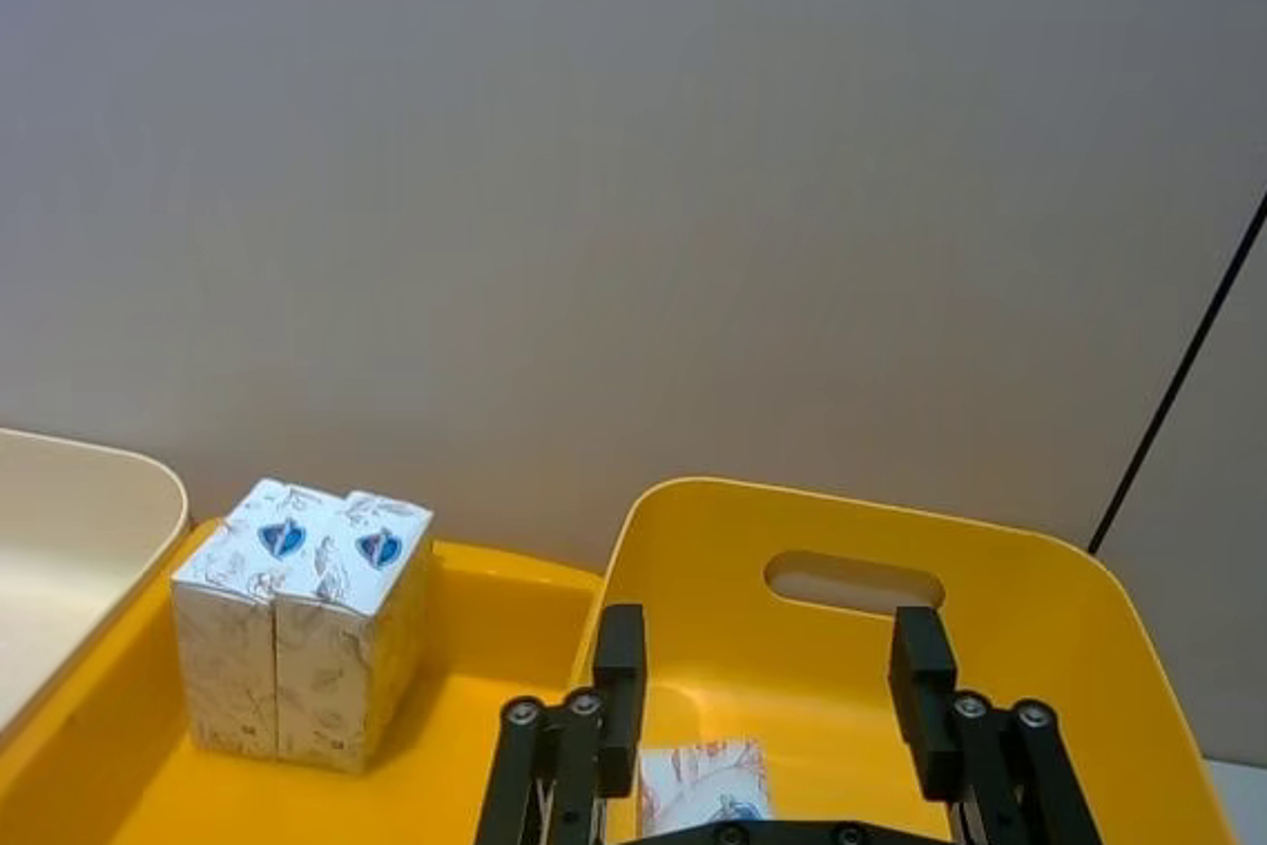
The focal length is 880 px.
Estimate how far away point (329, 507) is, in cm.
34.2
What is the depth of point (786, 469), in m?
0.36
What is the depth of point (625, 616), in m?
0.17
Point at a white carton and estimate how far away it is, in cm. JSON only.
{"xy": [353, 607], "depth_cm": 30.2}
